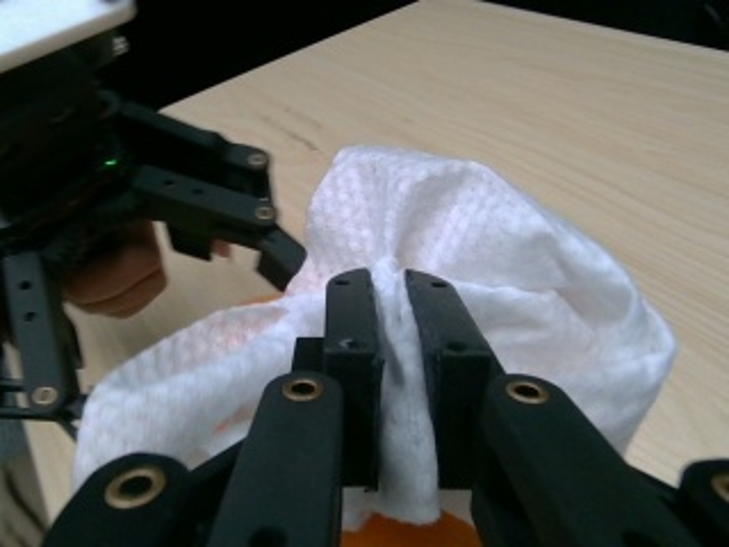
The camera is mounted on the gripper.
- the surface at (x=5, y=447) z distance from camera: 99.6 cm
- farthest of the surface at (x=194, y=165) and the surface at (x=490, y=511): the surface at (x=194, y=165)
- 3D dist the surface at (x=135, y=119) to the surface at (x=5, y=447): 115.4 cm
